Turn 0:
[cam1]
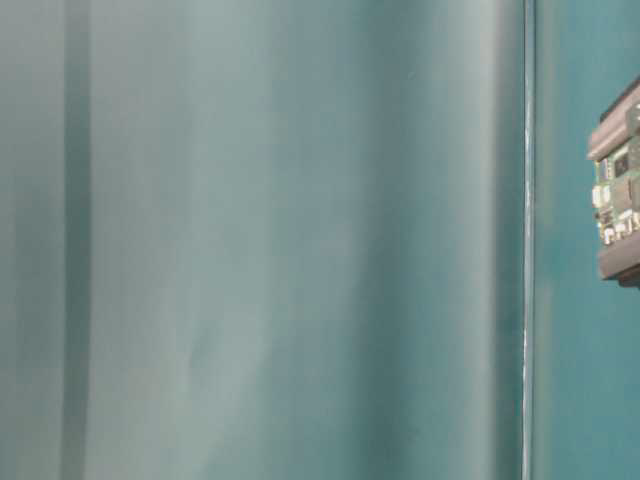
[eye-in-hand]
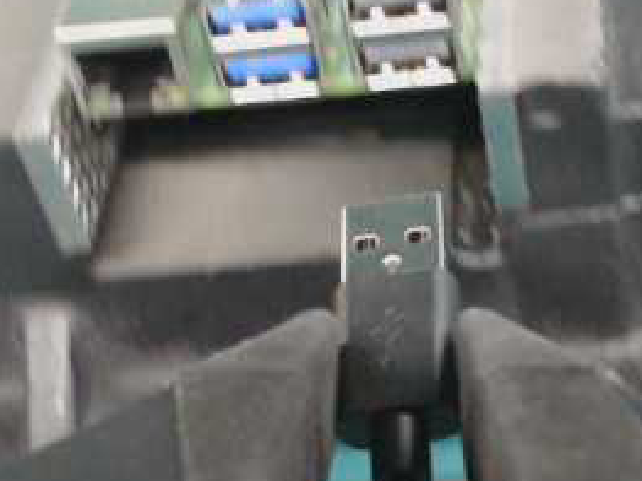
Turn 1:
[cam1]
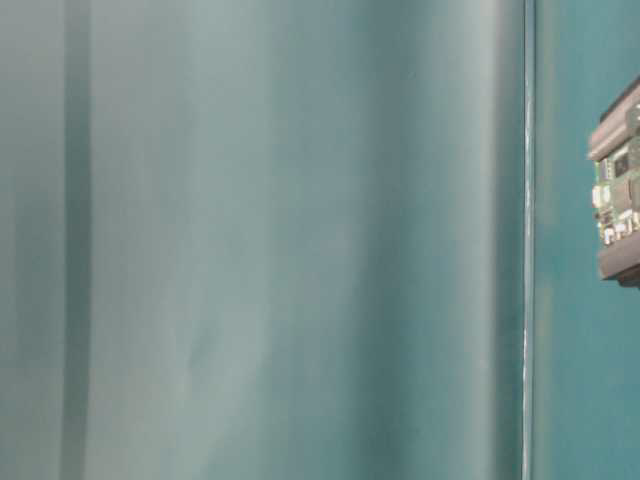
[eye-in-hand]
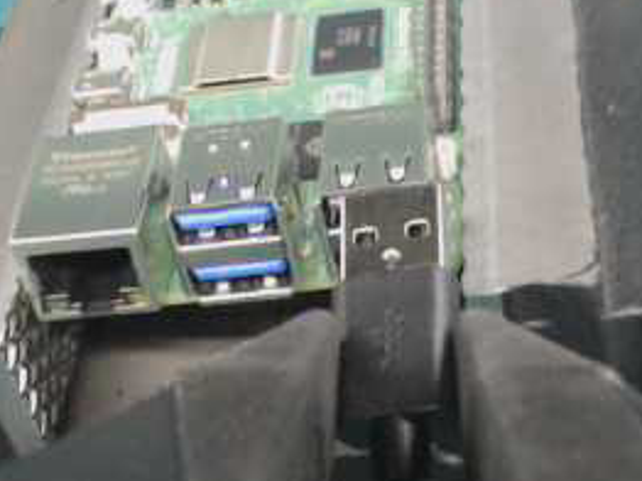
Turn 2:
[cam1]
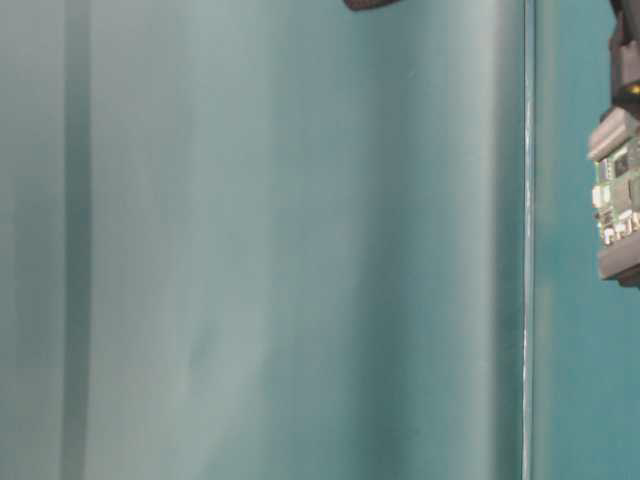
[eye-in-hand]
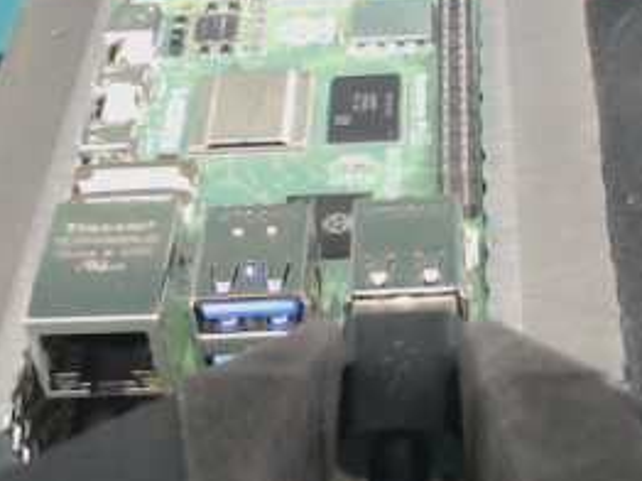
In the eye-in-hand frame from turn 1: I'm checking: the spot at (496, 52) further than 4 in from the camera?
Yes
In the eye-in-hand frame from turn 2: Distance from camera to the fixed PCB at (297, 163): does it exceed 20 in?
No
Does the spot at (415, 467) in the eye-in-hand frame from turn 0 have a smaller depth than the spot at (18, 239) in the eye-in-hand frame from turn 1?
Yes
